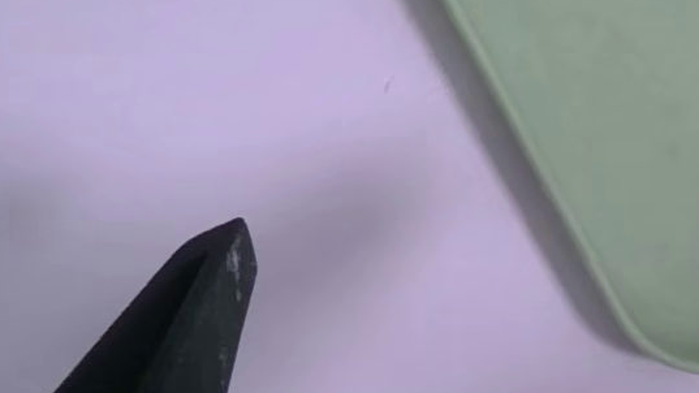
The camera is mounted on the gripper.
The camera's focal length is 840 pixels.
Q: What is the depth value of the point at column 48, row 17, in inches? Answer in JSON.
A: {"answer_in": 8.6}
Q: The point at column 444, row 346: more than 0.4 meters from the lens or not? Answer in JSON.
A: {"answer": false}
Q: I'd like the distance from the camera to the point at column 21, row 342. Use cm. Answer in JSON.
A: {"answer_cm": 22.3}
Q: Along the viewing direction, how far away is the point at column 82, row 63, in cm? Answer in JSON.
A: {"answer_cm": 22.0}
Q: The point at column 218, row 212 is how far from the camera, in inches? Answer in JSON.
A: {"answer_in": 8.7}
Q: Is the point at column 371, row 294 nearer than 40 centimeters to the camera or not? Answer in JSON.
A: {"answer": true}
